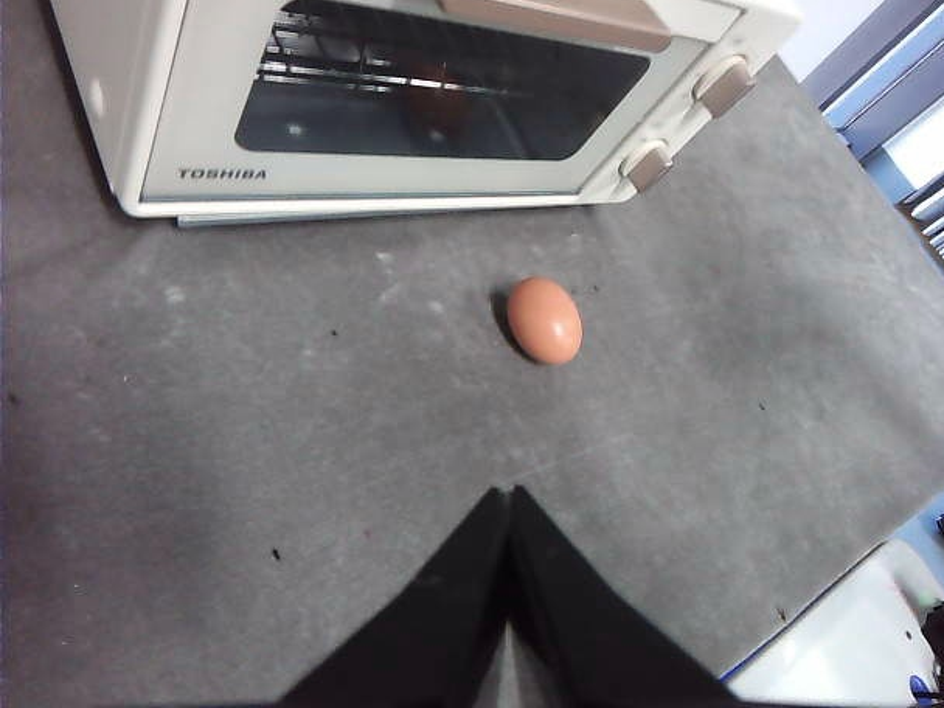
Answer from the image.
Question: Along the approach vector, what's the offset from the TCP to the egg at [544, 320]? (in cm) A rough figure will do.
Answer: Something like 31 cm.

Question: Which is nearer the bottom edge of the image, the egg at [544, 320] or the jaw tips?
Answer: The jaw tips are closer to the bottom edge than the egg at [544, 320].

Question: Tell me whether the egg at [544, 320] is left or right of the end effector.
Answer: Right, judging by the image.

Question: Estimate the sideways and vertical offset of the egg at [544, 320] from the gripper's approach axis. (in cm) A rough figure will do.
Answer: Shift 2 cm to the right and 7 cm down.

